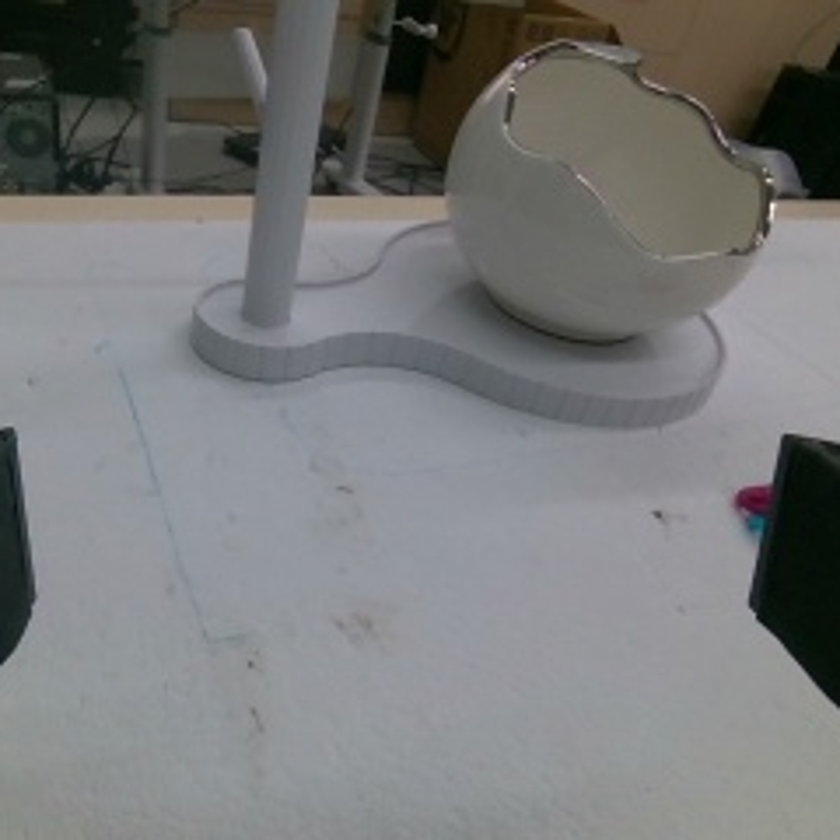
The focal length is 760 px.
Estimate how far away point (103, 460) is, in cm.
25.2
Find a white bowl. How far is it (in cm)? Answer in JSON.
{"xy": [628, 148], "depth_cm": 35.9}
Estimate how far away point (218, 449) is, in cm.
26.4
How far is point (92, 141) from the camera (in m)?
2.037
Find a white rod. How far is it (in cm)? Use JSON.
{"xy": [267, 253], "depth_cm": 29.0}
